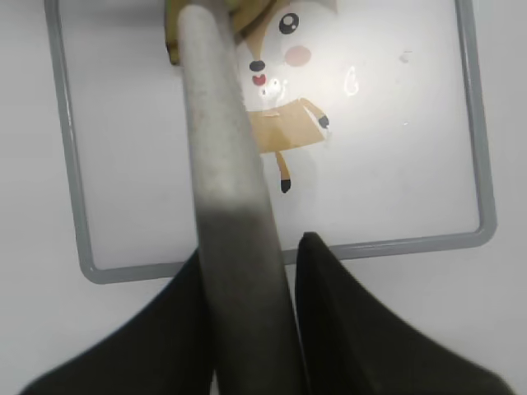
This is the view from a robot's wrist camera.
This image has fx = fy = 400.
Input: How far above or below the gripper's pointing line does the handle located at (227,164) sit in the in-hand camera (millimetres)? Answer in JSON. Use signs: + is down.
Output: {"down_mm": -40}
Input: Could you work out how far sideways the hand has to go to line up with the handle located at (227,164) (millimetres)? Answer in JSON. Use signs: + is right.
Output: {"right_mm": -8}
